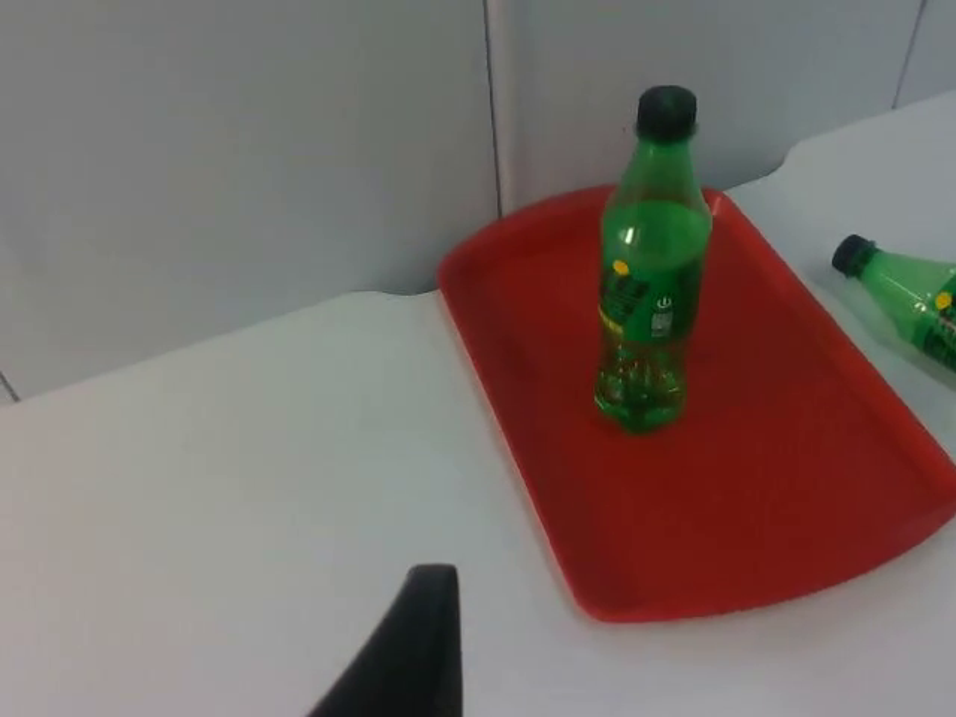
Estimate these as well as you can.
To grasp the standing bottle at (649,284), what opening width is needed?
Maybe 5.6 centimetres.
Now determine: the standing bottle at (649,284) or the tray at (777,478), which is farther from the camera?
The tray is further.
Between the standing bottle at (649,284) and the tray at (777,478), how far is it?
approx 17.1 centimetres
